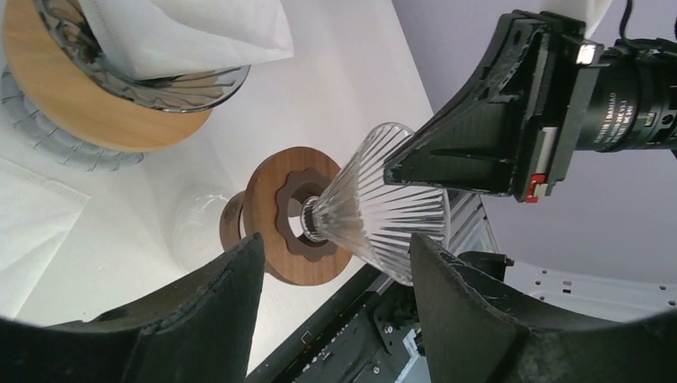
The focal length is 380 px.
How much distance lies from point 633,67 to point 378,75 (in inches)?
17.03

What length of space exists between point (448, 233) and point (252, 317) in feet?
0.513

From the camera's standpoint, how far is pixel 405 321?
1.725 feet

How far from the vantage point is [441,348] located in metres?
0.101

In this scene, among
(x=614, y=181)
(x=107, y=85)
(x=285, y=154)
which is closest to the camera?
(x=107, y=85)

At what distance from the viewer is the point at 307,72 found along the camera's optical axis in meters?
0.500

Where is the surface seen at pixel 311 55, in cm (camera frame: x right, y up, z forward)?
(-3.5, 18.2, 51.1)

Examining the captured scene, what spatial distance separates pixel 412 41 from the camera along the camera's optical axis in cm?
73.6

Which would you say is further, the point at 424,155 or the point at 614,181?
the point at 614,181

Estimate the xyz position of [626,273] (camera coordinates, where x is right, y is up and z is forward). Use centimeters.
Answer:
(52.0, -14.9, 67.6)

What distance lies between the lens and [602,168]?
633mm

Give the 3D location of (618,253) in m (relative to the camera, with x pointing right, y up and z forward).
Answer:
(0.501, -0.111, 0.670)

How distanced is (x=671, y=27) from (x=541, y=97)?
499 millimetres

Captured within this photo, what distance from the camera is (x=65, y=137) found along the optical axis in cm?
26.5

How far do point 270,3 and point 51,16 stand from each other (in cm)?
10.7

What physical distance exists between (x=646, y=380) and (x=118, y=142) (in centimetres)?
25.5

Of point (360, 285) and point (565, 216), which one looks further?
point (565, 216)

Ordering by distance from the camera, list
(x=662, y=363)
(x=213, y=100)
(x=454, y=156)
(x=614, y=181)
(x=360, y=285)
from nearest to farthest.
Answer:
(x=662, y=363), (x=213, y=100), (x=454, y=156), (x=360, y=285), (x=614, y=181)

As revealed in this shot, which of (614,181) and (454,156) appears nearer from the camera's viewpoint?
(454,156)

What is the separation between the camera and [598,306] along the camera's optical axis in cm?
39.0

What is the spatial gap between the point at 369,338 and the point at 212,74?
0.387 metres

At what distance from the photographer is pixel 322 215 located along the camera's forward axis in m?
0.233

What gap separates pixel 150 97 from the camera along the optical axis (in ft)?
0.641
